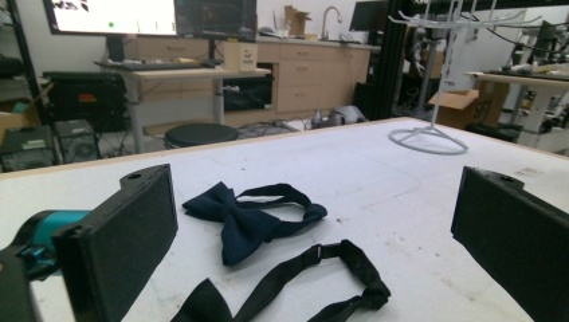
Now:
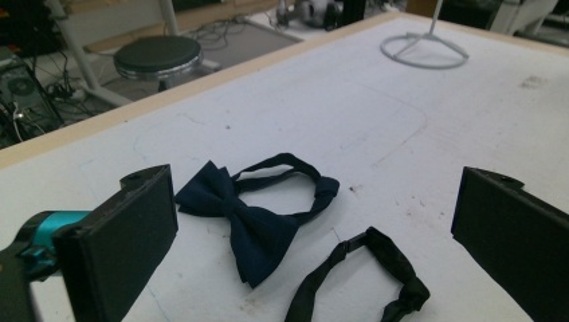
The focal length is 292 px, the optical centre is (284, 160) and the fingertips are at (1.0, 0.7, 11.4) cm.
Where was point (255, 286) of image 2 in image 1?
[233, 269]
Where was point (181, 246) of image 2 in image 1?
[180, 236]
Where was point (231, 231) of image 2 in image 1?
[223, 228]
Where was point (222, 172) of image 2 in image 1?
[228, 190]
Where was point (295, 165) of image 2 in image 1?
[291, 194]
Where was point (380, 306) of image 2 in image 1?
[342, 300]
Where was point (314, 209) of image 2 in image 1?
[299, 222]
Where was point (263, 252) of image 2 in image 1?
[246, 241]
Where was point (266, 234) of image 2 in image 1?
[251, 226]
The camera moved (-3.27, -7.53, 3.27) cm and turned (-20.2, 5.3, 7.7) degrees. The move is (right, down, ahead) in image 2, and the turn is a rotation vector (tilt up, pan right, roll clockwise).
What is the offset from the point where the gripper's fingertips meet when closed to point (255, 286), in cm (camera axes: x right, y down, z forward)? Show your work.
Match in image 1: (233, 269)
Lens distortion: small
Corrected for the turn = (233, 269) rotated by (20.2, -5.3, -7.7) degrees = (217, 170)
Shift in y = 170 - 286 = -116 px
Pixels from centre = 170 - 160 = 10 px
Depth = (focal length * move down - pixels from centre * move ahead) / shift = (292 * (-7.53) - 10 * 3.27) / (-116) = (-2198.76 - 32.7) / (-116) = -2231.46 / (-116) = 19.2 cm
Right of the camera = (x - centre x) * depth / focal length = (255 - 284) * 19.2 / 292 = -1.9 cm
Down from the camera = (y - centre y) * depth / focal length = (286 - 160) * 19.2 / 292 = 8.3 cm
Offset = (right, down, depth) - fingertips = (-1.9, 8.3, 19.2) - (1.0, 0.7, 11.4) = (-2.9, 7.6, 7.8) cm
Between the fingers? no
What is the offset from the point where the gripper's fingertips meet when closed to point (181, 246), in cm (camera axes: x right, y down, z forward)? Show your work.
Match in image 1: (180, 236)
Lens distortion: small
Corrected for the turn = (180, 236) rotated by (20.2, -5.3, -7.7) degrees = (157, 147)
Shift in y = 147 - 246 = -99 px
Pixels from centre = 147 - 160 = -13 px
Depth = (focal length * move down - pixels from centre * move ahead) / shift = (292 * (-7.53) - (-13) * 3.27) / (-99) = (-2198.76 - (-42.51)) / (-99) = -2156.25 / (-99) = 21.8 cm
Right of the camera = (x - centre x) * depth / focal length = (181 - 284) * 21.8 / 292 = -7.7 cm
Down from the camera = (y - centre y) * depth / focal length = (246 - 160) * 21.8 / 292 = 6.4 cm
Offset = (right, down, depth) - fingertips = (-7.7, 6.4, 21.8) - (1.0, 0.7, 11.4) = (-8.7, 5.7, 10.4) cm
Between the fingers? no
